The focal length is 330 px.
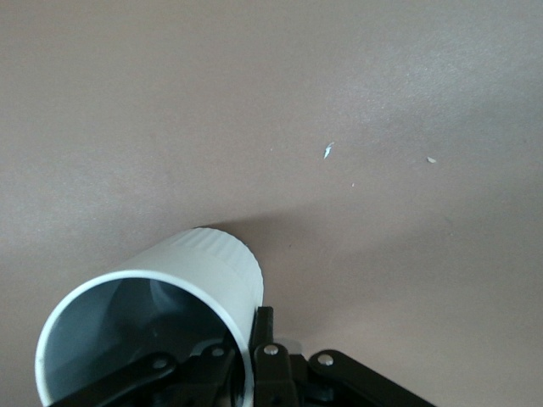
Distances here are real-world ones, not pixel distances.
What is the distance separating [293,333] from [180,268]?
112 mm

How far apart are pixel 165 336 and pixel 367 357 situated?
5.05 inches

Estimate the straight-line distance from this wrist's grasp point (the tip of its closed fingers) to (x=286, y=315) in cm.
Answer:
5.3

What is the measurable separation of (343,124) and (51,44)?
0.183 metres

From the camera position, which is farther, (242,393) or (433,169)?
(433,169)

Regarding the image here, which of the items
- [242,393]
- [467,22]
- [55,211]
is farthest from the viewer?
[55,211]

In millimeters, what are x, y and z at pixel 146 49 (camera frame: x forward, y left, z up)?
(195, 76, 93)

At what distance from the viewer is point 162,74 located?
7.73 inches

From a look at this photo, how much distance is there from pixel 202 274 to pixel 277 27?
14.7 cm

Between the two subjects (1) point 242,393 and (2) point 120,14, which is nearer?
(1) point 242,393

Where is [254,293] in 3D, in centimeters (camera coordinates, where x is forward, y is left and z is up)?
(17.1, 1.0, -4.6)

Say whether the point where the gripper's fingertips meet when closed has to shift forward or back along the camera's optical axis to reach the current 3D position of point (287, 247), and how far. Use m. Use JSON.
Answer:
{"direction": "forward", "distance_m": 0.043}

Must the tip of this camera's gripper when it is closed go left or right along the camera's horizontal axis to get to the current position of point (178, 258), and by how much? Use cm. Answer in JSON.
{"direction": "left", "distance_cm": 3.0}

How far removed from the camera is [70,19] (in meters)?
0.195

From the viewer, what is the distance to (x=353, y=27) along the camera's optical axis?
0.617ft

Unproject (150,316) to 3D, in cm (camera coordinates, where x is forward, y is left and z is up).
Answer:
(18.8, 7.1, -6.4)

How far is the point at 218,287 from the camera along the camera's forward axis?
13.2 cm

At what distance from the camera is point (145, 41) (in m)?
0.194

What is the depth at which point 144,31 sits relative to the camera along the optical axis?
7.63 inches

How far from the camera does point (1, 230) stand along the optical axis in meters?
0.215

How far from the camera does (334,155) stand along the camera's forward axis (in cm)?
19.8

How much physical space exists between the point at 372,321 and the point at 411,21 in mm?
182

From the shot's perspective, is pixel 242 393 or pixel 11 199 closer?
pixel 242 393

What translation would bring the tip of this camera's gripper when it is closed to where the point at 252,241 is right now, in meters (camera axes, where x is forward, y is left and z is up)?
(0.043, 0.003, 0.037)

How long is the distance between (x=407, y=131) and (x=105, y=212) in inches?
7.64

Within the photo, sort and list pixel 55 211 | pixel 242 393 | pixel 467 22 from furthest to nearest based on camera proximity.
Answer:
pixel 55 211
pixel 467 22
pixel 242 393

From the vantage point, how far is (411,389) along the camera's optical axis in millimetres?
213
